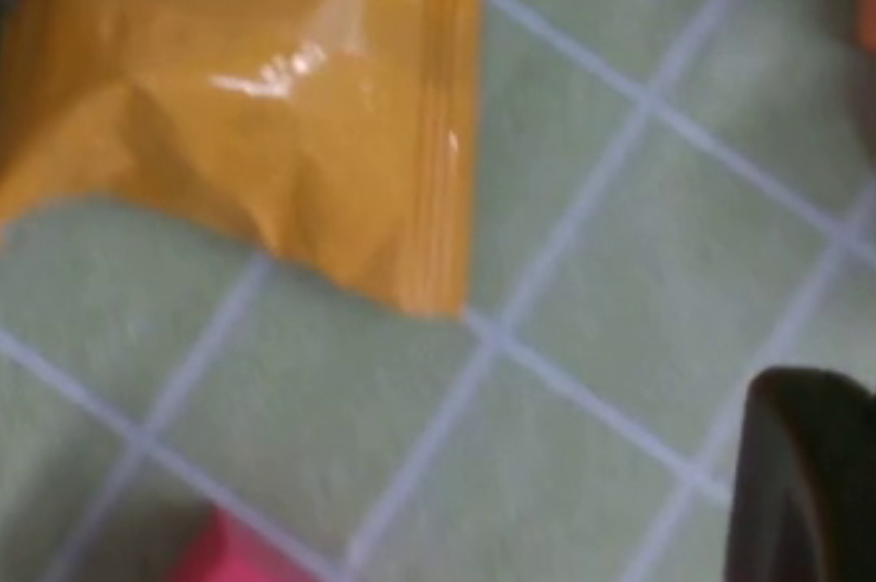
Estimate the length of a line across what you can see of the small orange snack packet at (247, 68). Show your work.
Physical size: about 8.0 cm
Edges: (5, 28), (477, 106)
Size in the image = sqrt((477 - 5)^2 + (106 - 28)^2) = 478 px
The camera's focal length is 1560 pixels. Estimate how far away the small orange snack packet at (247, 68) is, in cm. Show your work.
Distance from the camera = focal length * physical size / size in the image = 1560 * 8.0 / 478 = 26.1 cm
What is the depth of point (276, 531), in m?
0.27
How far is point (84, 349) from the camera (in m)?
0.27
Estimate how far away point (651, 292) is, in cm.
28.1
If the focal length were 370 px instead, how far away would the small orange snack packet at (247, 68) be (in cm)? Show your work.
Distance from the camera = focal length * physical size / size in the image = 370 * 8.0 / 478 = 6.2 cm
